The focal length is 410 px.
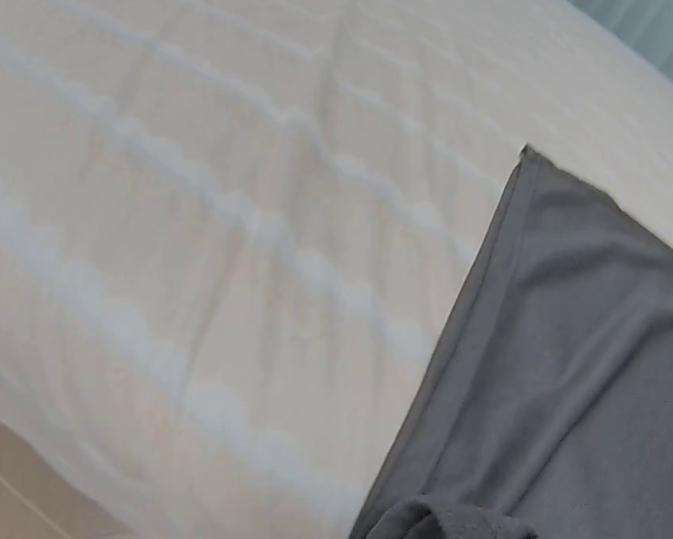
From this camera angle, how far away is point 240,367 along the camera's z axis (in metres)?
0.163

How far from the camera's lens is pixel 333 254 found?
0.205 meters

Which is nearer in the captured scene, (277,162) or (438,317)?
(438,317)

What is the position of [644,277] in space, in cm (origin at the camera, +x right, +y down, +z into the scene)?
(22.8, -0.3, 25.4)

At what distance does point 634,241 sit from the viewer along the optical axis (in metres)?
0.277

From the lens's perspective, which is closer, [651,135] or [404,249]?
[404,249]

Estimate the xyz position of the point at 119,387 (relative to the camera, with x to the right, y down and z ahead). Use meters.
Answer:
(-0.088, 0.042, 0.157)

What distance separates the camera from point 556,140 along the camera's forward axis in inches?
14.07

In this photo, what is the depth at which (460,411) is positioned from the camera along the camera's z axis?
165 mm

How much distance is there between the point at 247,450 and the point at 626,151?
50.1 cm

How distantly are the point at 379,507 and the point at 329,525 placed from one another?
0.020 m

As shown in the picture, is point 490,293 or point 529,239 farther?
point 529,239

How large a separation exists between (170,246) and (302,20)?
0.277 m

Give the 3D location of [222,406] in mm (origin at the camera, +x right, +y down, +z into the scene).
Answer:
(-45, 50, 154)

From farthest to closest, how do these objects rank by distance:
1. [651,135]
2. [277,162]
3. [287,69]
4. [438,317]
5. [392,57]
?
[651,135] → [392,57] → [287,69] → [277,162] → [438,317]

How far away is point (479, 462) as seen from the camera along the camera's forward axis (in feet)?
0.502

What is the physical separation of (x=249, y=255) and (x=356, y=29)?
292mm

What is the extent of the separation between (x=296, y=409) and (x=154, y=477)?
6.7cm

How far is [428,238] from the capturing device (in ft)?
0.752

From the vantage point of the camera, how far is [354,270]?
0.663 ft

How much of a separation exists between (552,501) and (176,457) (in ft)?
0.527

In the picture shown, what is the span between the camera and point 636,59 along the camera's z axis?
892 mm

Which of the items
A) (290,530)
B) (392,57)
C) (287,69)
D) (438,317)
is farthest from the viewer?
(392,57)
